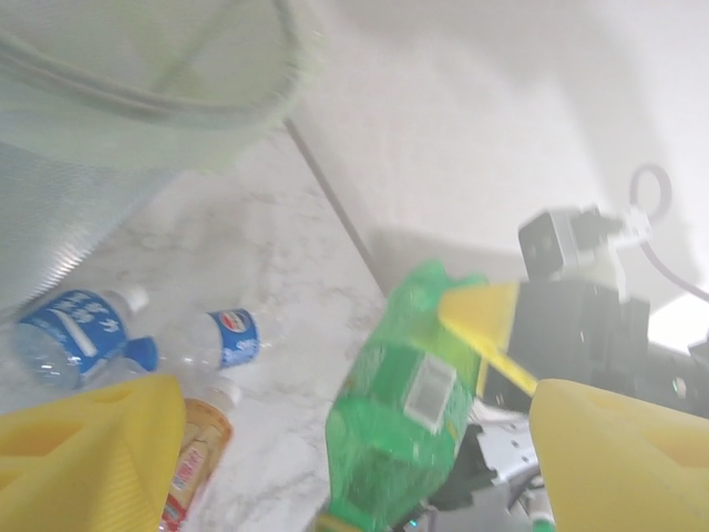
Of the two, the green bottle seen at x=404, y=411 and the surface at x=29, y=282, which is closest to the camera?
The green bottle seen at x=404, y=411

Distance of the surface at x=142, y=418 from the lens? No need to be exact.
~0.08 m

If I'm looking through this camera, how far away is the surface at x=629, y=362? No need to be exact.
~0.20 m

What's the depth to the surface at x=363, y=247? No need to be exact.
~0.81 m

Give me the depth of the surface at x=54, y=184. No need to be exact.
~0.17 m

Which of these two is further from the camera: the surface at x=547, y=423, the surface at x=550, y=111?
The surface at x=550, y=111

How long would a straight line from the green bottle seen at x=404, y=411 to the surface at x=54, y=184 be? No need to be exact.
~0.17 m

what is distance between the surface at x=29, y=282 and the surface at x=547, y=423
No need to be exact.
~0.30 m

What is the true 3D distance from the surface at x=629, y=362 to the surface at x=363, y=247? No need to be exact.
~0.62 m

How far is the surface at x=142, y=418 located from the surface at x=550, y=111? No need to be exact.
~0.69 m

